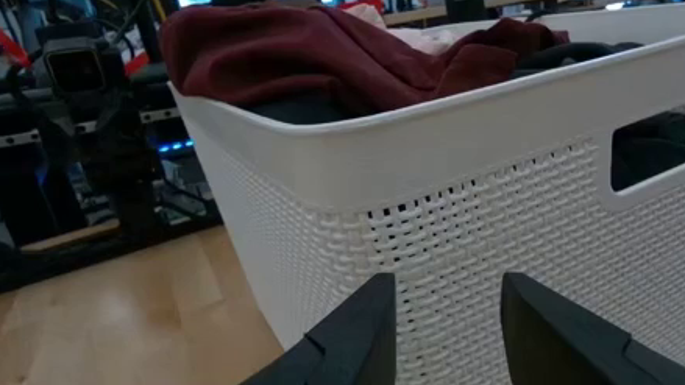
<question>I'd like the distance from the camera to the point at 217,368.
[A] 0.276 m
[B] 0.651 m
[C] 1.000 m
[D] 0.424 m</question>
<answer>[D]</answer>
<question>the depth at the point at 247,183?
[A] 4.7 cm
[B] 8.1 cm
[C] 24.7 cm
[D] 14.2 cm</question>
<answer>[C]</answer>
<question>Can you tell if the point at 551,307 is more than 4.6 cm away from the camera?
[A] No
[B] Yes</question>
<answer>[B]</answer>
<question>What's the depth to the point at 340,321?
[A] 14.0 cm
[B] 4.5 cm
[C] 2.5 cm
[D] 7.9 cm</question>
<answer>[D]</answer>
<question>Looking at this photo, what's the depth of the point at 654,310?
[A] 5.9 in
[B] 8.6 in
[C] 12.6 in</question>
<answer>[B]</answer>
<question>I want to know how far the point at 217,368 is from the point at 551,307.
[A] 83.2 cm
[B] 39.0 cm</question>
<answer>[B]</answer>
